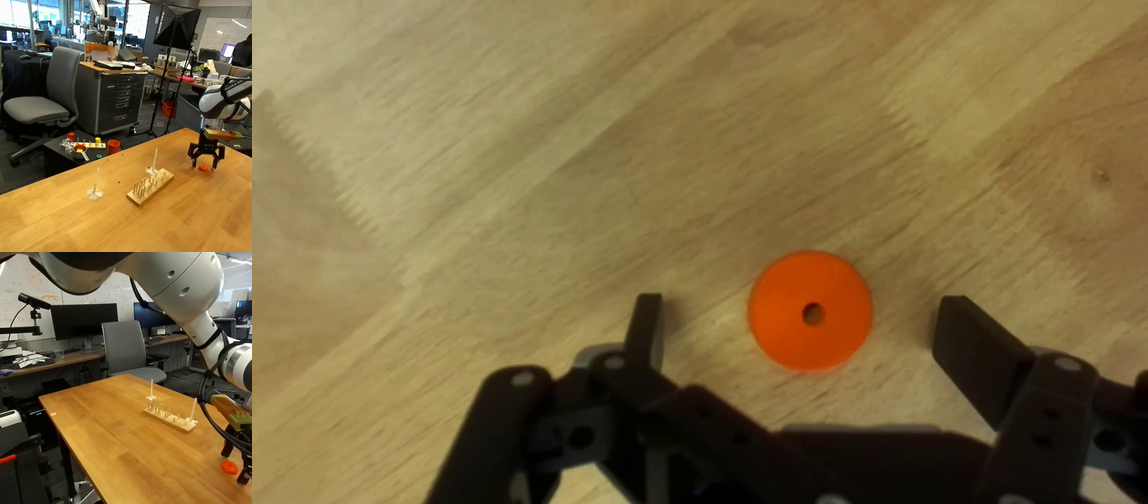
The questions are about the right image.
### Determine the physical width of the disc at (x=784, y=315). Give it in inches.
My estimate is 1.5 in.

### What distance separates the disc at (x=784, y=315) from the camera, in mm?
154 mm from the camera.

